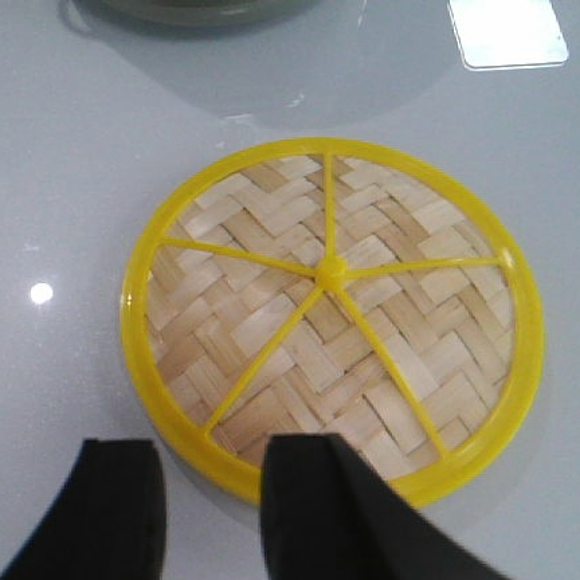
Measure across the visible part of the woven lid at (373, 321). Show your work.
Real size ≈ 21.5 cm
Edge pixels: (122, 317), (540, 324)
Size in the image = √((540 - 122)² + (324 - 317)²) = 418 px
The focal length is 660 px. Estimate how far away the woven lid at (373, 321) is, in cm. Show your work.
Depth = focal length × real size / size in the image = 660 × 21.5 / 418 = 33.9 cm
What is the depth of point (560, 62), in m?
0.45
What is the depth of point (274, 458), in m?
0.11
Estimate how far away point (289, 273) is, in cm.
33.7
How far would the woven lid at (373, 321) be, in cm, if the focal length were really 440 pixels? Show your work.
Depth = focal length × real size / size in the image = 440 × 21.5 / 418 = 22.6 cm
